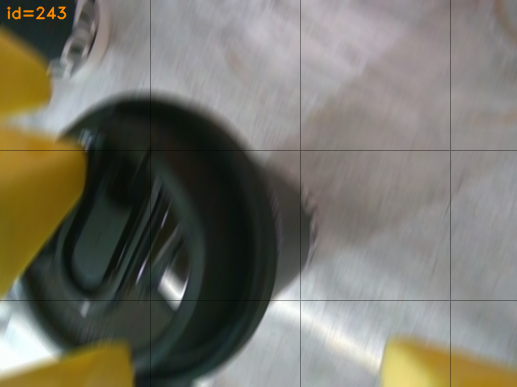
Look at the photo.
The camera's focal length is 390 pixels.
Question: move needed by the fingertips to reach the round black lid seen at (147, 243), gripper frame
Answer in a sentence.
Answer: To land the fingertips on the round black lid seen at (147, 243), translate the gripper 3 cm left, 2 cm up and 2 cm forward.

